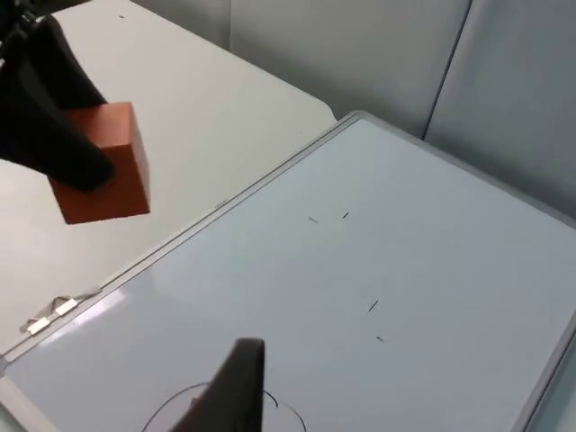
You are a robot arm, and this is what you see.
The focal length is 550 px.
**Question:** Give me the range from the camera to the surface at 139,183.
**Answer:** around 32 centimeters

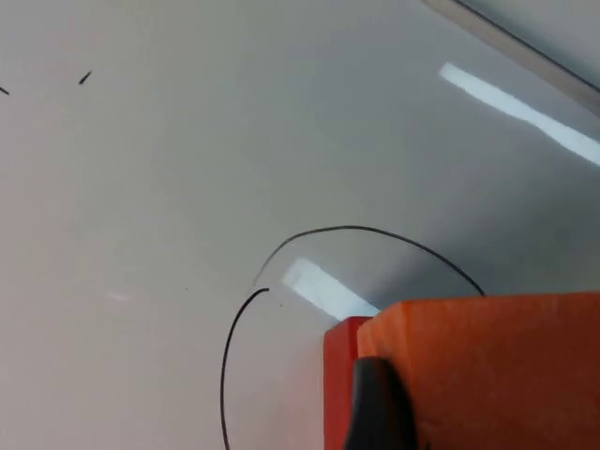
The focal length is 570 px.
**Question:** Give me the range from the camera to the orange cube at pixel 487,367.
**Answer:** around 11 centimeters

